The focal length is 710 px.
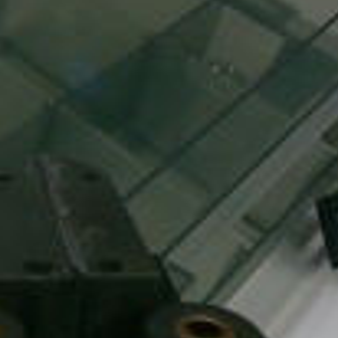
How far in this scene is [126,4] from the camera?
253 millimetres

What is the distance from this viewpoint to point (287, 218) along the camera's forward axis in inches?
7.70

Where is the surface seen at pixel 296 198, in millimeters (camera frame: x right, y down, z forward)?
(32, 8, 203)

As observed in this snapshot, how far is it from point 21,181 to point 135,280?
0.036m

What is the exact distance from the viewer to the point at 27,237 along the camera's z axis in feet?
0.284

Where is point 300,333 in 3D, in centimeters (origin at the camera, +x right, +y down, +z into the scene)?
(3.6, 4.7, 22.2)

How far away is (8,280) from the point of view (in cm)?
7.7

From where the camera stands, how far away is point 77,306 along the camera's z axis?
0.079 metres

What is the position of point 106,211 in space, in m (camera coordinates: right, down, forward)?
(-0.009, 0.006, 0.096)

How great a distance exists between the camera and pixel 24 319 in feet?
0.257

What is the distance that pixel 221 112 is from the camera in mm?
220

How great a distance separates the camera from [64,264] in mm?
81

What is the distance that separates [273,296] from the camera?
227 millimetres
